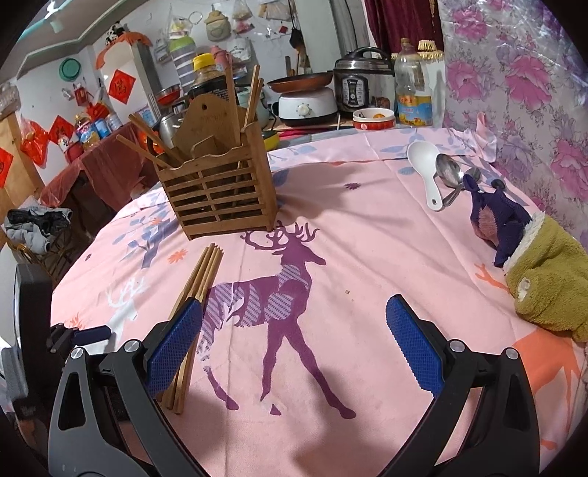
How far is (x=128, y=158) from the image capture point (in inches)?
58.51

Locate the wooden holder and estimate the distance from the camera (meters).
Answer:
[220,187], 0.272 meters

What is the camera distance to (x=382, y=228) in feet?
0.811

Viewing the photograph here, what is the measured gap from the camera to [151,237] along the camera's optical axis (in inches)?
13.65

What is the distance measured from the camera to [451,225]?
0.744 ft

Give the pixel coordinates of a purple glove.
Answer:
(496, 216)

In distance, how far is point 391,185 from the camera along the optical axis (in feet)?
1.056

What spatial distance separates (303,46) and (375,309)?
232.5cm

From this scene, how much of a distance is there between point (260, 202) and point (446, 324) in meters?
0.244

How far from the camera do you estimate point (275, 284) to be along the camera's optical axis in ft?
0.721

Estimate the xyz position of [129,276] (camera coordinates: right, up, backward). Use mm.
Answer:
(-252, -65, -276)

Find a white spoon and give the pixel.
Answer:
(426, 165)

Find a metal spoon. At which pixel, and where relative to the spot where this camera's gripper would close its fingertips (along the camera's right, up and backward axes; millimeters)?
[449,172], offset (253, 138, -170)

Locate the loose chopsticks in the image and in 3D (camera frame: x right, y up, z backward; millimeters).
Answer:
[202,275], at (-111, -49, -253)

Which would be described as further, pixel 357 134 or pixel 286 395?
pixel 357 134

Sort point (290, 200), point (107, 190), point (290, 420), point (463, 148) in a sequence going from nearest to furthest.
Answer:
point (290, 420) < point (290, 200) < point (463, 148) < point (107, 190)

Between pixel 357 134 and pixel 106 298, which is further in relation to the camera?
pixel 357 134

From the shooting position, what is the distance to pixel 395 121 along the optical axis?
51.4 cm

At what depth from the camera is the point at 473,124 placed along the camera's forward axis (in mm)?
392

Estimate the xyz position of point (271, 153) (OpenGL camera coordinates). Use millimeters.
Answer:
(-57, 201, -535)

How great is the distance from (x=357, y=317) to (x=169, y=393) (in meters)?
0.175

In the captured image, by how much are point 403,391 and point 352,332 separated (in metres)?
0.064
